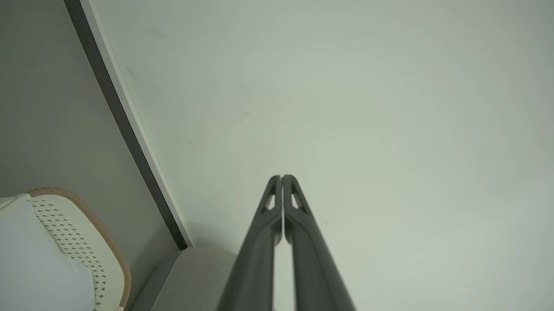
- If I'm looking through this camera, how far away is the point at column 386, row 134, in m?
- Approximately 0.568 metres.
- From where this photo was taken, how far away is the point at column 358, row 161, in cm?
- Approximately 61.1 centimetres.
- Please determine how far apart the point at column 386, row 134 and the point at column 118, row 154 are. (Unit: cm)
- Approximately 75.1 centimetres.
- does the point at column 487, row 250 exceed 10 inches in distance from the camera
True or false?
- True.
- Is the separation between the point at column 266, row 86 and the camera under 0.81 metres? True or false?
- True.
